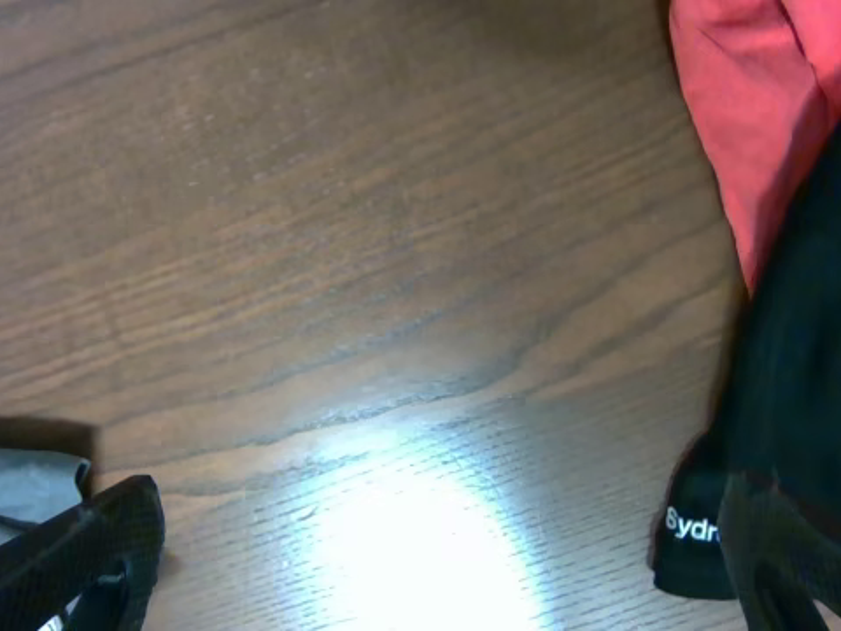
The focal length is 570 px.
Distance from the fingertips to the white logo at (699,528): 0.204 metres.
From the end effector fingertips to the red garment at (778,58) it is 0.229 metres.
